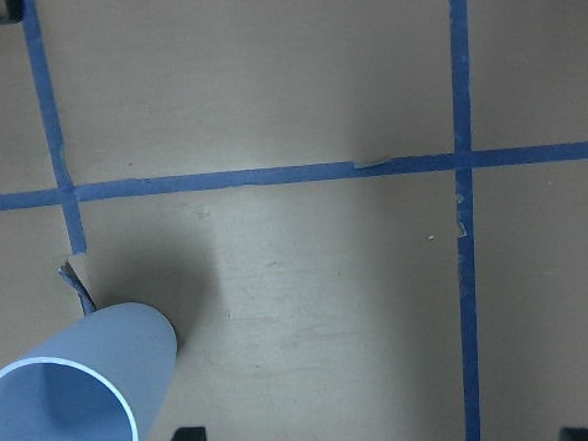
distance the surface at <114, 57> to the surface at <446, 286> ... 24 centimeters
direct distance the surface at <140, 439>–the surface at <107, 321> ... 7 centimeters
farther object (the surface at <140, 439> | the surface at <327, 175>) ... The surface at <327, 175>
